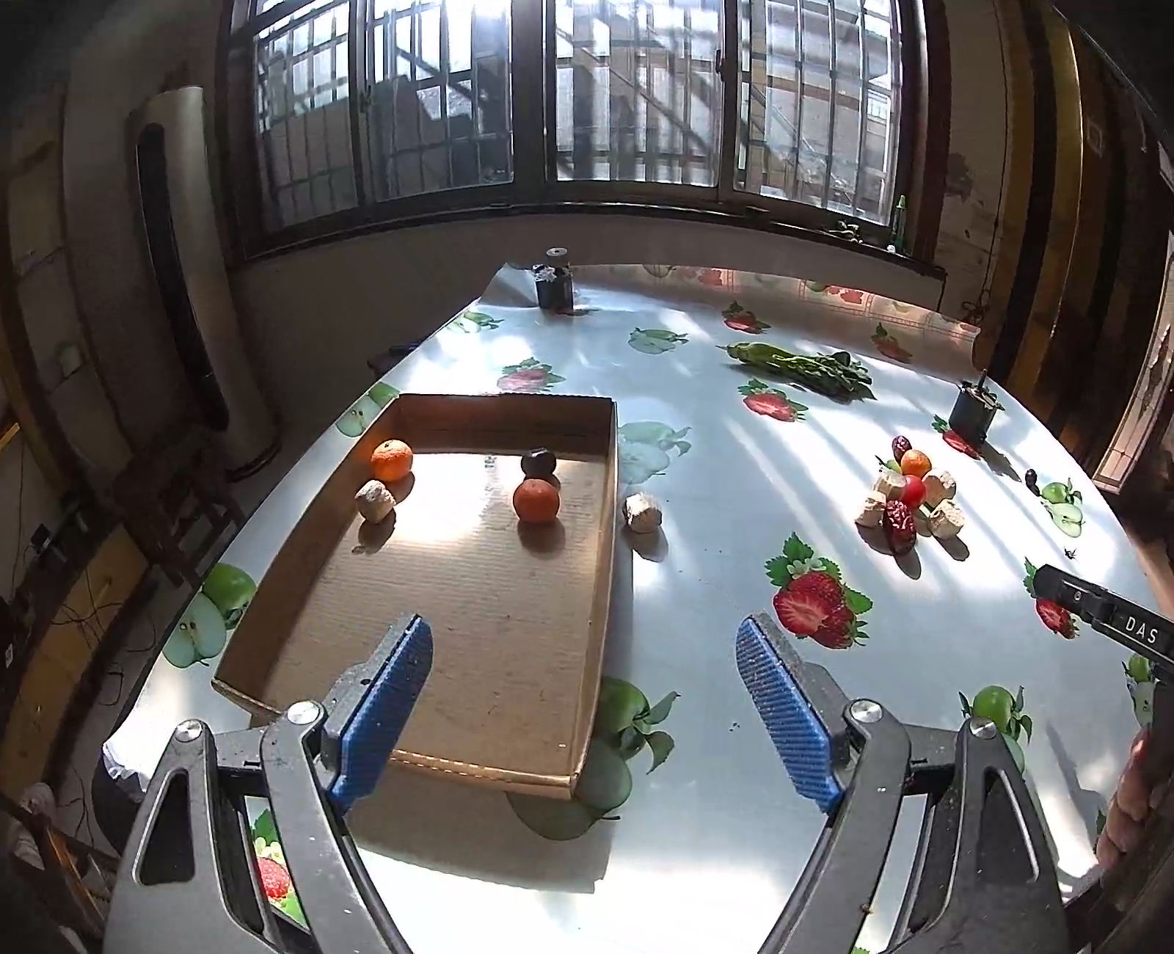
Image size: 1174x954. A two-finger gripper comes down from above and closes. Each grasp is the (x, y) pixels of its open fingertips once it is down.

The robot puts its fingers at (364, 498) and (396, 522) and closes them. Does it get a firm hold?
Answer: Yes

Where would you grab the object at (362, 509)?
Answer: [[360, 529], [394, 492]]

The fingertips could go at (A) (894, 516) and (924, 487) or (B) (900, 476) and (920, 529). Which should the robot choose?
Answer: B

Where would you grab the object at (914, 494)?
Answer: [[852, 490], [925, 542]]

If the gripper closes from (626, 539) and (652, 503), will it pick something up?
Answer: Yes

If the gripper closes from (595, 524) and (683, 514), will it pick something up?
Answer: Yes

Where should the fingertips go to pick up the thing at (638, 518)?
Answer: [[610, 522], [671, 516]]

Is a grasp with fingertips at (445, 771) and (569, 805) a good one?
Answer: No

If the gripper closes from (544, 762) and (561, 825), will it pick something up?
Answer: Yes

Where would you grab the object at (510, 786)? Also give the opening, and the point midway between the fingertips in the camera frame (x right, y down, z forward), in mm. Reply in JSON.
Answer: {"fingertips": [[522, 757], [568, 828]], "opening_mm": 41, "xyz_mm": [-18, 135, 172]}

